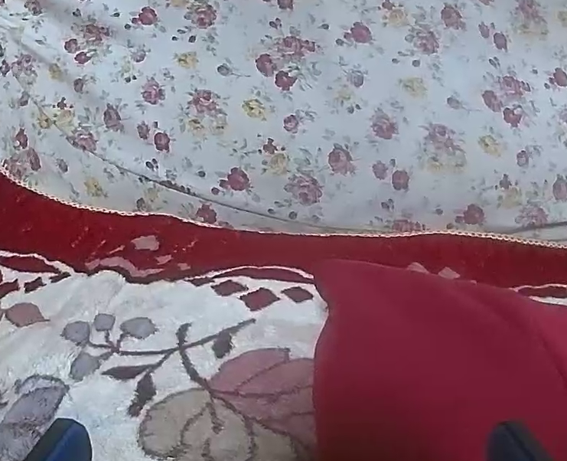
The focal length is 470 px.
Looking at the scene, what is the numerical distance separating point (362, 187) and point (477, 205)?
0.130m

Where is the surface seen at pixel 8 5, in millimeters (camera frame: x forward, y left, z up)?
(532, 387, 332)

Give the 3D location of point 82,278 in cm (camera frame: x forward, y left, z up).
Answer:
(40.0, 18.4, -4.0)

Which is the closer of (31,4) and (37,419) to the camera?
(37,419)

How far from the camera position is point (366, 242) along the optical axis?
490 millimetres

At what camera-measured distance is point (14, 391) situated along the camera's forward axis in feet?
0.890

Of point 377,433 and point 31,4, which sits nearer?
point 377,433

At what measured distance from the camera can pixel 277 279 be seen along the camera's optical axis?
1.337 feet

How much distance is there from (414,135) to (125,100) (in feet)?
1.059

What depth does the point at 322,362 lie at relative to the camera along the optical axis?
0.790 feet

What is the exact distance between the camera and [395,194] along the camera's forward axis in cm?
49.3

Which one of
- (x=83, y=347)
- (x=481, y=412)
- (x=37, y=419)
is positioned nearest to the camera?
(x=481, y=412)

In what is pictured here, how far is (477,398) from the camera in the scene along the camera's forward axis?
0.205 metres

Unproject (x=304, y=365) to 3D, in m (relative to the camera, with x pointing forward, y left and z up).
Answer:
(0.307, -0.014, -0.091)

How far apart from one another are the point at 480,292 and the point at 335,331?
0.304 ft

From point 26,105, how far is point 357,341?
1.644 ft

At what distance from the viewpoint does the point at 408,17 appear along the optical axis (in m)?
0.480

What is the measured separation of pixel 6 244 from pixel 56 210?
0.077 meters

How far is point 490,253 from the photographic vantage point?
18.59 inches

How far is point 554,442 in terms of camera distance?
0.582 feet

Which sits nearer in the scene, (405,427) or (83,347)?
(405,427)

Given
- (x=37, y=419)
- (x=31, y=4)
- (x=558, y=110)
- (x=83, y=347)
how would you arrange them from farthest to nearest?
(x=31, y=4) > (x=558, y=110) > (x=83, y=347) > (x=37, y=419)

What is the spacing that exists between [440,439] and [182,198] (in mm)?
396
